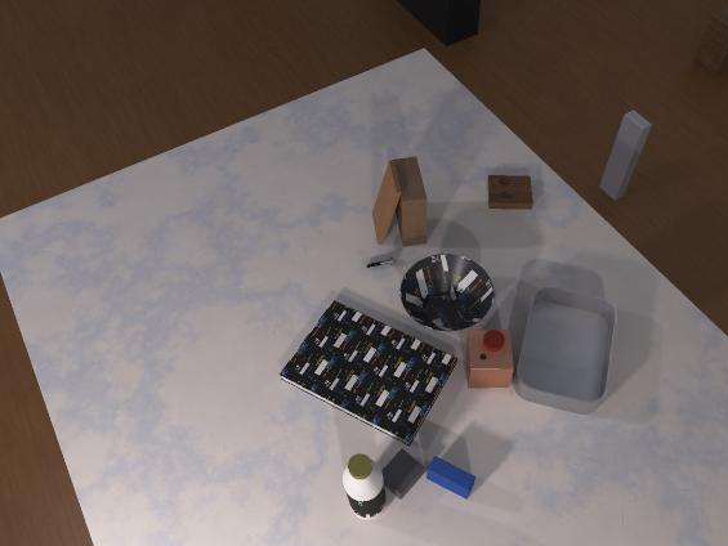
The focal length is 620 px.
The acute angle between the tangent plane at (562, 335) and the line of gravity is 90°.
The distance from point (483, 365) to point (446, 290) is 0.20 m.
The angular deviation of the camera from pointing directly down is 36°.
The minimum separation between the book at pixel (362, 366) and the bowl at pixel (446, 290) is 0.03 m.
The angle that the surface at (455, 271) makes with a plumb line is 36°.
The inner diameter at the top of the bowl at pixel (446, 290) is 0.16 m.
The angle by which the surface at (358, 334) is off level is 0°.
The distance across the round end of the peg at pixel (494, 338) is 0.03 m.
